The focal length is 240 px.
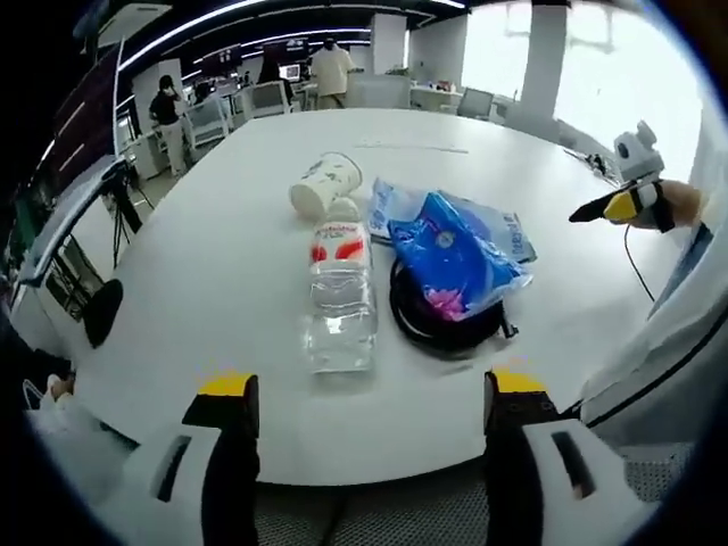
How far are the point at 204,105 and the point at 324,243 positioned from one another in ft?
9.57

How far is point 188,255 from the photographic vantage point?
0.25m

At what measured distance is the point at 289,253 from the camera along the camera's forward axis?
10.20 inches

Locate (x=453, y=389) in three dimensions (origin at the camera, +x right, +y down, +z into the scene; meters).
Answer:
(0.064, 0.094, 0.164)

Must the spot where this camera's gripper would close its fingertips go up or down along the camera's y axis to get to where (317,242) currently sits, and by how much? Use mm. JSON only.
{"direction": "up", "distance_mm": 73}

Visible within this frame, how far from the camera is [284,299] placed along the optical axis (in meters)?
0.22

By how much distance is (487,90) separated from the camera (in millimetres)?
2761

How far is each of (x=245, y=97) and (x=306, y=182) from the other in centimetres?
278.2

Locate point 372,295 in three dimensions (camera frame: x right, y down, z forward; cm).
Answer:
(0.1, 1.9, 18.2)

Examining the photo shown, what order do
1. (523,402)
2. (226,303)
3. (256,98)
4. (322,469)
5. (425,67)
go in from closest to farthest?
1. (523,402)
2. (322,469)
3. (226,303)
4. (256,98)
5. (425,67)

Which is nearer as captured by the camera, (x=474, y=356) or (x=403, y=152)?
(x=474, y=356)

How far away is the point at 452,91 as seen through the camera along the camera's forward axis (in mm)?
2796

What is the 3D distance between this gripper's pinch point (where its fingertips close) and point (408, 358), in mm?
70

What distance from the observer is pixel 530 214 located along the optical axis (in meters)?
0.35

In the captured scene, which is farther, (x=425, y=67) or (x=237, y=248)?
(x=425, y=67)

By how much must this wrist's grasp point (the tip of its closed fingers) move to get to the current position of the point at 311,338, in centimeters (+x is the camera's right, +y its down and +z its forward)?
(-4.2, 0.0, 4.3)

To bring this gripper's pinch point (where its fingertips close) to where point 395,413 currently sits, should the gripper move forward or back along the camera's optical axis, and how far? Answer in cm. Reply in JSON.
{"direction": "forward", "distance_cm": 2.8}

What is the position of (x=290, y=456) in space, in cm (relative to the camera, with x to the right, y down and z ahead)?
(-5.7, 13.1, 12.4)

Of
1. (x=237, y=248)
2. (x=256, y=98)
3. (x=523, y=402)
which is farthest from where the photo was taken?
(x=256, y=98)

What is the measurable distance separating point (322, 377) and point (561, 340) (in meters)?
0.24

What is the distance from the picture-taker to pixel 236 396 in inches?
3.04

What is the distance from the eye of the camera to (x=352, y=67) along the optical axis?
2.04 m

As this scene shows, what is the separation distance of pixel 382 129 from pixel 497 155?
34.8 centimetres

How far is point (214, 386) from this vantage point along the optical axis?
0.08 meters

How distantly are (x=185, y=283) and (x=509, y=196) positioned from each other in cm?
53.0

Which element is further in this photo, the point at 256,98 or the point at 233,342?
the point at 256,98

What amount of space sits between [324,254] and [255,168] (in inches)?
14.87
